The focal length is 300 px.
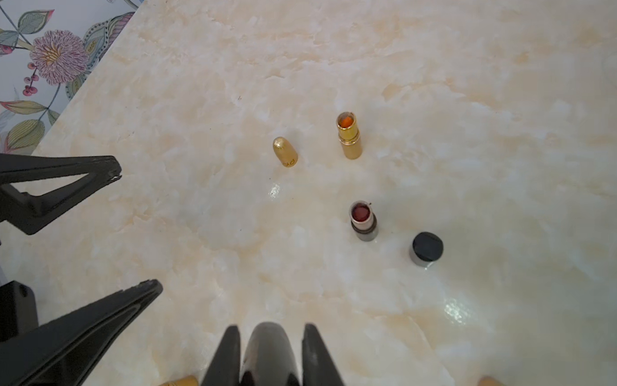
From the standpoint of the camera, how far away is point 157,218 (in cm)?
34.2

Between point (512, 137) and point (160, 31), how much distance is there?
0.484 metres

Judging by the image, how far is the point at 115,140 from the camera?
0.398 m

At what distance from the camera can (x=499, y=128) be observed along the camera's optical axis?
0.284 meters

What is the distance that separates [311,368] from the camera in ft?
0.268

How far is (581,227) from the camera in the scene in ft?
0.821

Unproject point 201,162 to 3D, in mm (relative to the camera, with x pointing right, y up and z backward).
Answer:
(-131, 36, -350)

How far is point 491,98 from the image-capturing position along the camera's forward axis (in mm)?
293

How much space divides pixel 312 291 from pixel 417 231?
4.11 inches

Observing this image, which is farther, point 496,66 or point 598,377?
point 496,66

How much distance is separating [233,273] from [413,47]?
11.39 inches

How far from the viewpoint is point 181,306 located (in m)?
0.303

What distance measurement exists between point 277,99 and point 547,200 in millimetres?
263

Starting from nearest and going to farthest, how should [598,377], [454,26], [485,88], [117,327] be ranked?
[117,327]
[598,377]
[485,88]
[454,26]

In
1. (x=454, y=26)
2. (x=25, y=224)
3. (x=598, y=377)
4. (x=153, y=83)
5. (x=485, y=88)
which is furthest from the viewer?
(x=153, y=83)

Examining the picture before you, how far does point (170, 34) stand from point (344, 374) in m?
0.474

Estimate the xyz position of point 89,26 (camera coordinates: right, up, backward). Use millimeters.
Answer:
(-389, 276, -471)

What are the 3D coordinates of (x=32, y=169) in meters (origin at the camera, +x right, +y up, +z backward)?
(-0.147, 0.011, -0.141)

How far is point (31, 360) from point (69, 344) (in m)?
0.012

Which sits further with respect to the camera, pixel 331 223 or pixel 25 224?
pixel 331 223

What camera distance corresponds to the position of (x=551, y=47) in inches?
11.58

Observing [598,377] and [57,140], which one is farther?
[57,140]

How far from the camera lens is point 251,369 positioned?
0.083m
